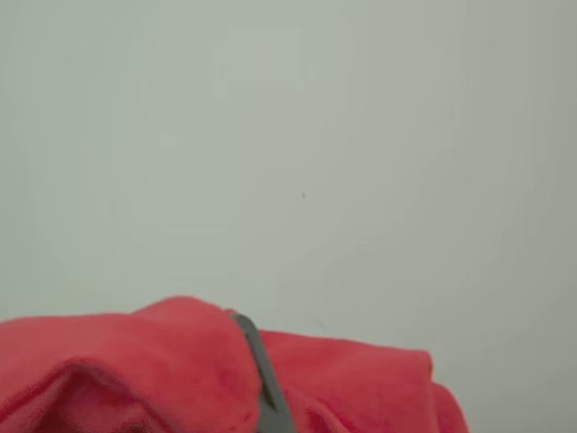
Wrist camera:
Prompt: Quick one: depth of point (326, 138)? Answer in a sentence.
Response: Point (326, 138) sits 632 millimetres from the camera.

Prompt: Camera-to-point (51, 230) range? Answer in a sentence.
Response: Point (51, 230) lies at roughly 624 millimetres from the camera.

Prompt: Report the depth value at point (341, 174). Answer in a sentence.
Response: Point (341, 174) sits 637 millimetres from the camera.

